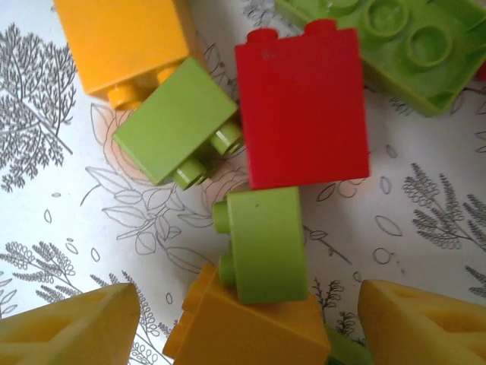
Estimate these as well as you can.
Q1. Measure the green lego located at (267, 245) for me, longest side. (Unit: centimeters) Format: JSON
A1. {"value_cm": 3.1}

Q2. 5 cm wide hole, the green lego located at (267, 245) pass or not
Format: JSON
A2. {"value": true}

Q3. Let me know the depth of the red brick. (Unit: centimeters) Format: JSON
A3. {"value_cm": 7.6}

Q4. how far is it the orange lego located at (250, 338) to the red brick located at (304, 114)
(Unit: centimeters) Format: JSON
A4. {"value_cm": 6.2}

